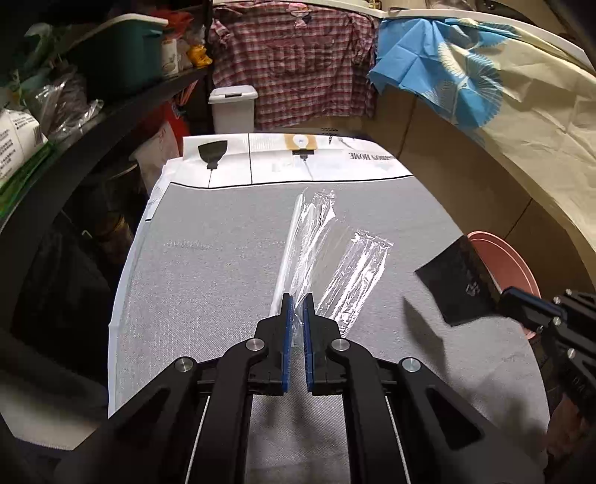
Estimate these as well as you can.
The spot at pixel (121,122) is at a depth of 21 centimetres.
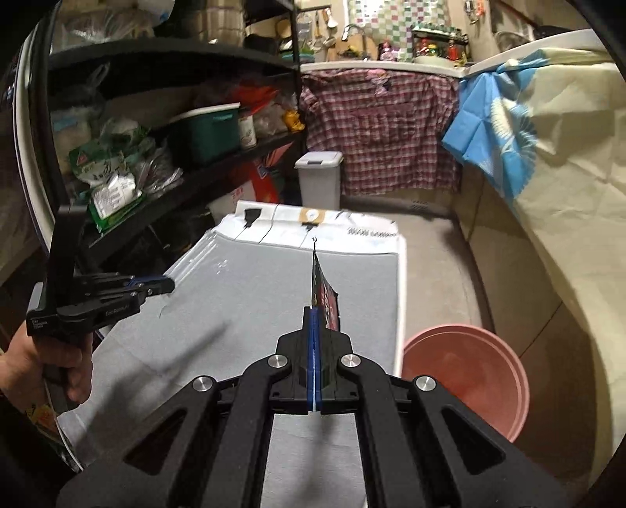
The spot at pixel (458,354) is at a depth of 36 centimetres.
